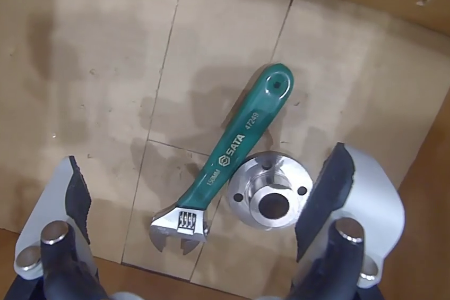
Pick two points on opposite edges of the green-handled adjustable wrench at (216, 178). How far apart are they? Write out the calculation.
Real size ≈ 13.2 cm
Edges: (174, 235), (292, 77)
Apparent size = √((292 − 174)² + (235 − 77)²) = 197 px
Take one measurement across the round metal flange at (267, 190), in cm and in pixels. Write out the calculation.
Real size ≈ 5.5 cm
Edges: (250, 226), (285, 155)
Apparent size = √((285 − 250)² + (226 − 155)²) = 79 px
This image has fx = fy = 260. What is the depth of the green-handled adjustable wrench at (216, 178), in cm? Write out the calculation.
Distance from the camera = focal length × real size / apparent size = 260 × 13.2 / 197 = 17.4 cm
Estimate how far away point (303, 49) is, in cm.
14.5
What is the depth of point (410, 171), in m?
0.159
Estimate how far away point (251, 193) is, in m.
0.161
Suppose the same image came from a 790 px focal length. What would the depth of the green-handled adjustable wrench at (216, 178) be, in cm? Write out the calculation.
Distance from the camera = focal length × real size / apparent size = 790 × 13.2 / 197 = 52.9 cm
